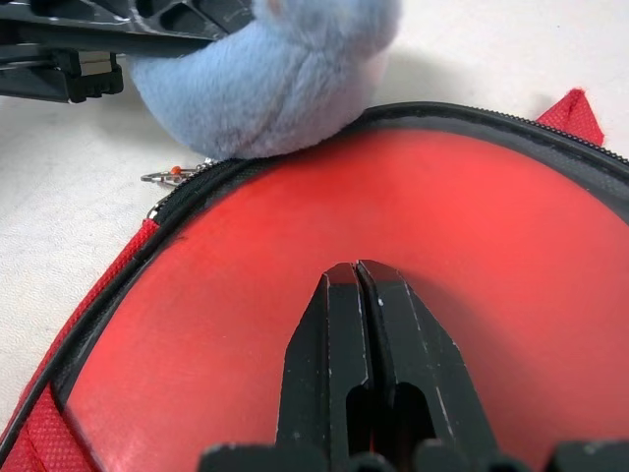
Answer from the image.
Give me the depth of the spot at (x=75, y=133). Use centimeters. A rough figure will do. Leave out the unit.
17
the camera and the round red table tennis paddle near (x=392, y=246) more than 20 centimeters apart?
no
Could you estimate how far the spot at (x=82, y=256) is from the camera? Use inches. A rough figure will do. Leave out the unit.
5
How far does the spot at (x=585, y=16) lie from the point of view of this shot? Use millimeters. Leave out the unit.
173
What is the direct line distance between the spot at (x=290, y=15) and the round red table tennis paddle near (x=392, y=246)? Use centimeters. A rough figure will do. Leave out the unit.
6
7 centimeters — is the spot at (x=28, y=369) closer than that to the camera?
no
